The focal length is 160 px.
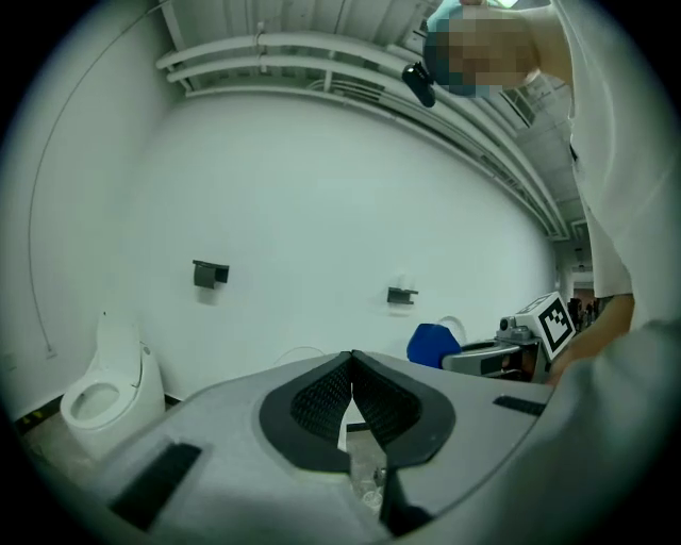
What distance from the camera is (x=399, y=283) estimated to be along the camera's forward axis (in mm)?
951

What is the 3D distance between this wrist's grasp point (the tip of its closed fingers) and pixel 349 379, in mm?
23

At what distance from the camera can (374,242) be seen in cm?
98.3

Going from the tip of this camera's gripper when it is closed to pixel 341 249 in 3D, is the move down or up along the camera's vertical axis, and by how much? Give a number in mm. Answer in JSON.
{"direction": "up", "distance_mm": 190}

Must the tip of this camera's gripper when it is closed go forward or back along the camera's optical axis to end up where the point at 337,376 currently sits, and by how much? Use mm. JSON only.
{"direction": "back", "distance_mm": 24}

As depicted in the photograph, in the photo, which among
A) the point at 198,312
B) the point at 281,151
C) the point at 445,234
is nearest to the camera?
the point at 198,312

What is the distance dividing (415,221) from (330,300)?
80.3 cm

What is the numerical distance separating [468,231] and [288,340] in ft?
5.399

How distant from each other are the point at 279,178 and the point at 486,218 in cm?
192.0

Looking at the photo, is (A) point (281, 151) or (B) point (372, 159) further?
(B) point (372, 159)

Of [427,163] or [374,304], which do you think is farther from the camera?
[427,163]

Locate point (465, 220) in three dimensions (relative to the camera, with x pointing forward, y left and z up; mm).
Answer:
(1211, -1070, 468)

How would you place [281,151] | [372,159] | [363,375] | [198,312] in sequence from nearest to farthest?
[363,375] → [198,312] → [281,151] → [372,159]

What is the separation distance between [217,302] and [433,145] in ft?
6.971

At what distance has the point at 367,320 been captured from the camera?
0.945 metres

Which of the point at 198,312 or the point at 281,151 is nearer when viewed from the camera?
the point at 198,312

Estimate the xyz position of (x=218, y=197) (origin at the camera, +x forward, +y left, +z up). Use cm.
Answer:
(76.9, 76.6, 45.7)

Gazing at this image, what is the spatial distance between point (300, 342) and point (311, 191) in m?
0.892

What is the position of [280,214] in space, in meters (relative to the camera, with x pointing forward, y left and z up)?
(0.856, 0.376, 0.337)

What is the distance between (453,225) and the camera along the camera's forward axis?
1.167m

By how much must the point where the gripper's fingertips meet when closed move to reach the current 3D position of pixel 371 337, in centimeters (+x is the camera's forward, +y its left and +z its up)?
(83.6, -15.2, -34.8)

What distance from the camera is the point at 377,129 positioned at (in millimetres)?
1044

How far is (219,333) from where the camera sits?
742mm

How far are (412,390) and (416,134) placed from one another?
1.810 meters

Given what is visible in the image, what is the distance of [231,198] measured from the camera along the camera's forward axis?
0.789 m

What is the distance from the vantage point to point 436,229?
1116 mm

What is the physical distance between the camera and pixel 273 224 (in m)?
0.847
